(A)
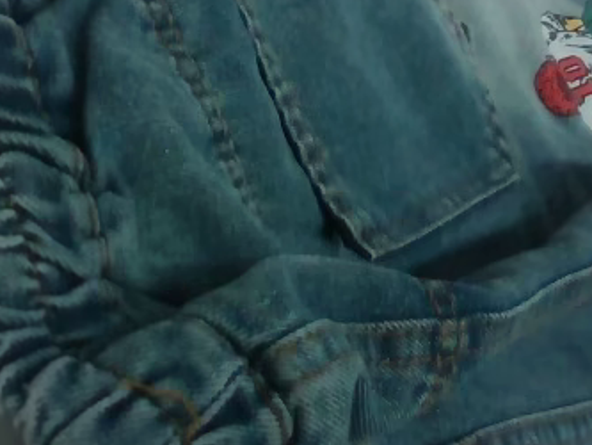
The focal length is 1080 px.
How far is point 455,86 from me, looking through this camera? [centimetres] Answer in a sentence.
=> In camera coordinates, point 455,86 has a depth of 42.7 cm.
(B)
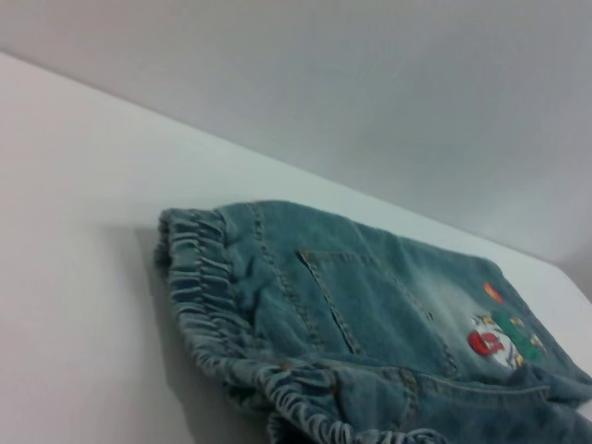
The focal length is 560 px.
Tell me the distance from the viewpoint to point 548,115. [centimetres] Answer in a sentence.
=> Point 548,115 is at a depth of 59.7 cm.
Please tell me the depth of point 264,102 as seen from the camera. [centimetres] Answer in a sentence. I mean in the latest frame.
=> From the lens, point 264,102 is about 46.7 cm away.
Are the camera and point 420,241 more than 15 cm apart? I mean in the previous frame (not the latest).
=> yes
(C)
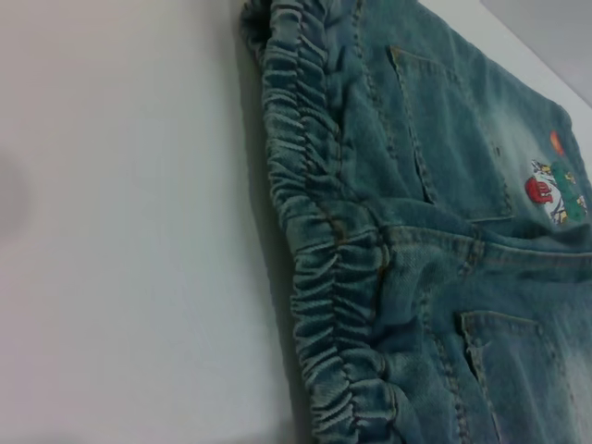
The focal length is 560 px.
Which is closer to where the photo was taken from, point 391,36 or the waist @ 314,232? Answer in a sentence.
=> Comparing how far point 391,36 and the waist @ 314,232 are from the camera, the nearer is the waist @ 314,232.
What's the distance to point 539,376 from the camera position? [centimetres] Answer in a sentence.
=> The camera is separated from point 539,376 by 38.3 cm.
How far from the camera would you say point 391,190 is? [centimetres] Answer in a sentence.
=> In camera coordinates, point 391,190 has a depth of 30.0 cm.
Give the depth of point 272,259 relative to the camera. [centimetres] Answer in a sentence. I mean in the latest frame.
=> The z-distance from the camera to point 272,259 is 24.6 cm.
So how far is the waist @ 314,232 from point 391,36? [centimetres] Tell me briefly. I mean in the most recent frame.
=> Straight-line distance, the waist @ 314,232 to point 391,36: 21.6 cm.
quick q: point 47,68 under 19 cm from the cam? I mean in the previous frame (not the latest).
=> no
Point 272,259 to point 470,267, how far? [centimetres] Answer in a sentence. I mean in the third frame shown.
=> Between point 272,259 and point 470,267, the distance is 12.3 cm.
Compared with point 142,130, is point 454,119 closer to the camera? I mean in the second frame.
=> no
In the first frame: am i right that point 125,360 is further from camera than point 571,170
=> no
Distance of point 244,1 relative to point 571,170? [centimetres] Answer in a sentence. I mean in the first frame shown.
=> Measured in 3D, the distance from point 571,170 to point 244,1 is 21.8 cm.
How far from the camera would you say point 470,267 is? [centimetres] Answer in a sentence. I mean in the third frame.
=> Point 470,267 is at a depth of 30.8 cm.
